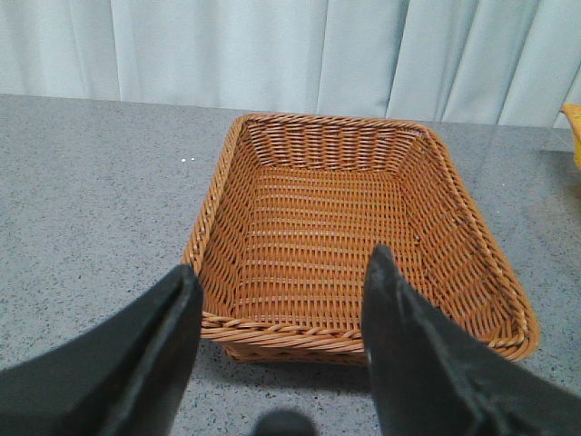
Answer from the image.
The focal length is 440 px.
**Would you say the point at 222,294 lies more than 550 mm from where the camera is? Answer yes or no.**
No.

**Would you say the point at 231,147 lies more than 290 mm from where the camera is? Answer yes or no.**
Yes.

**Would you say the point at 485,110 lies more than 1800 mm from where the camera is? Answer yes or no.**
No.

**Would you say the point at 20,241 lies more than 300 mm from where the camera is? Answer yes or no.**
Yes.

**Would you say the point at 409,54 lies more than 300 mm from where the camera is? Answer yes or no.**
Yes.

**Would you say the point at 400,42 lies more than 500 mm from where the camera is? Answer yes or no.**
Yes.

